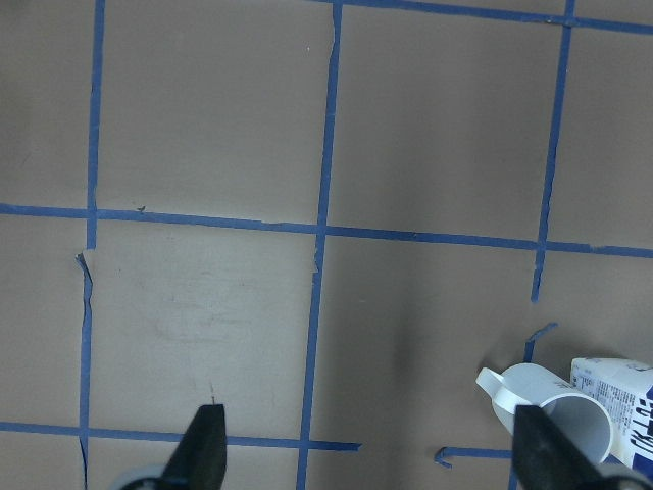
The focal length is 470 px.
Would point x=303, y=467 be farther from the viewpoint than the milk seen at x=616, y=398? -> yep
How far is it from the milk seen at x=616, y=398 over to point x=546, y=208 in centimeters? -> 20.1 cm
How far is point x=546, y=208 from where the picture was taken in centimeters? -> 51.2 cm
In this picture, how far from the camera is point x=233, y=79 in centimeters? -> 48.7 cm
